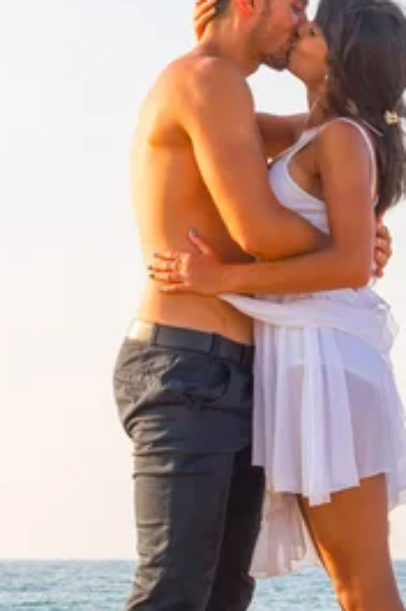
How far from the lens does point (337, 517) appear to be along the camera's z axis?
4.10m

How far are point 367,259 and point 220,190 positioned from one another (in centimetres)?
43

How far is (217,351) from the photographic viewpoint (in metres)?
4.06

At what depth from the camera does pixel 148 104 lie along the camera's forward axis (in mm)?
4232

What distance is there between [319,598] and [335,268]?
25.1 m

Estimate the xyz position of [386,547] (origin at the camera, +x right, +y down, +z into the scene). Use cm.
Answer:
(49, 65, 415)

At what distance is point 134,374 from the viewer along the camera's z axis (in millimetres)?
4134

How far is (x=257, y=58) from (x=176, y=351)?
86cm

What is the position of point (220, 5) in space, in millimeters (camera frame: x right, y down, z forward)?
(48, -832, 4248)

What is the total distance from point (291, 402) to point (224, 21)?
106 cm

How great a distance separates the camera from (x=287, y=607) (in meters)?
24.5

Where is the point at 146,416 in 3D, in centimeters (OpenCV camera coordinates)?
(-15, 29, 411)

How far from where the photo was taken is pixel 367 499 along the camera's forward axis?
162 inches

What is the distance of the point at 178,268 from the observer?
13.3ft

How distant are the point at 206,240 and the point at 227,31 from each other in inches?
23.2

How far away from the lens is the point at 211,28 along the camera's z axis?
4.26 m

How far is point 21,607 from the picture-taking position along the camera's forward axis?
2710 cm

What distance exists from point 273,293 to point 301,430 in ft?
1.20
